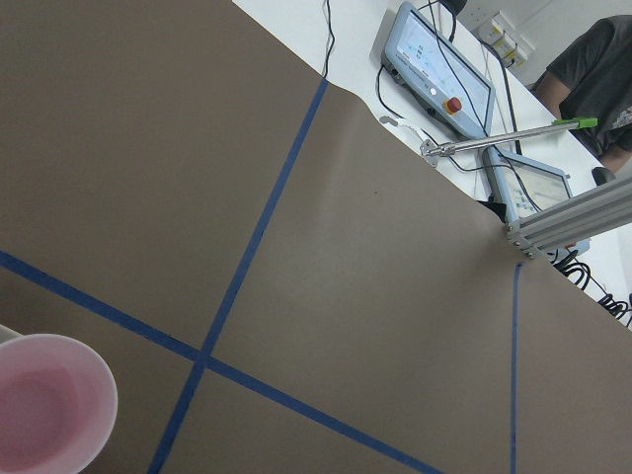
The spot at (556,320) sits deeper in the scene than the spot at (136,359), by 14.5 in.
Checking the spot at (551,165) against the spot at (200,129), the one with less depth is the spot at (200,129).
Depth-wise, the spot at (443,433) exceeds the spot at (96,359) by 9.5 in.
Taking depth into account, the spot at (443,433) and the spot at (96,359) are 15.1 in apart.
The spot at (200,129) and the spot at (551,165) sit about 39.8 in from each other.
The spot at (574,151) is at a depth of 51.2 in.
